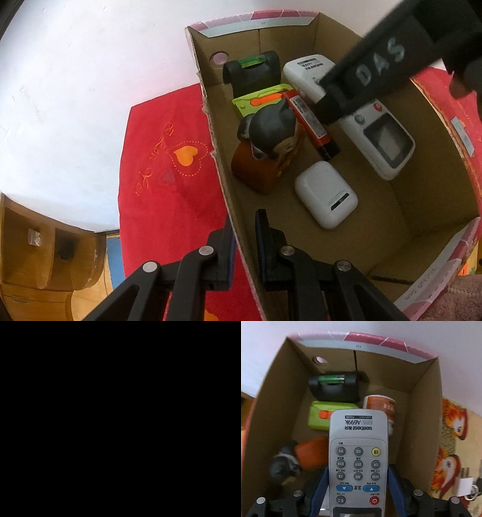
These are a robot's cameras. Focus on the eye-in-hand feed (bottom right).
Q1. please estimate depth for the white plug adapter at pixel [464, 485]
Report lengths in centimeters. Round it.
A1. ~14 cm.

Q2. what is distance of pixel [264, 393] to the camera
Report lengths in centimeters. Round it.
A2. ~12 cm.

Q3. So how far away from us is pixel [389, 386] in this picture in centimeters? Round it.
A3. ~19 cm.

Q4. which one is more distant the open cardboard box at pixel [277, 410] or pixel [338, 412]
A4. The open cardboard box at pixel [277, 410].

Q5. What's the range from the camera to pixel [394, 343] in centimeters? Round it.
A5. ~12 cm.

Q6. So is the orange-labelled white jar at pixel [380, 406] further from the camera than 7 cm, would you say? Write 1 for yes and 0 for no.
A6. 1

Q7. Determine whether pixel [283, 375] is positioned farther from the camera than pixel [348, 508]. Write 1 for yes and 0 for no.
A7. 1

Q8. How far is pixel [264, 393] located from the orange-labelled white jar at pixel [380, 406] in centimeters? Round it.
A8. ~14 cm.

